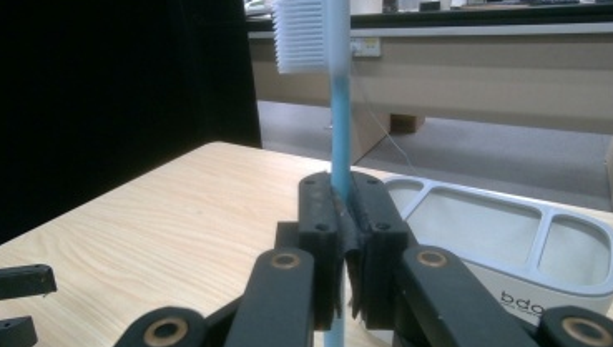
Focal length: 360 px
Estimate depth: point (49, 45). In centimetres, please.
104.1 cm
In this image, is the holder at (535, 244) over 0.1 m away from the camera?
yes
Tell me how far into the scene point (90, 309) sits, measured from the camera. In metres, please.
0.343 m
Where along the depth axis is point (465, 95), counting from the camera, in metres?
1.387 m
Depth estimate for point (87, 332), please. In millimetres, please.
318 mm
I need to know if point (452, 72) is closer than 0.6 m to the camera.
no
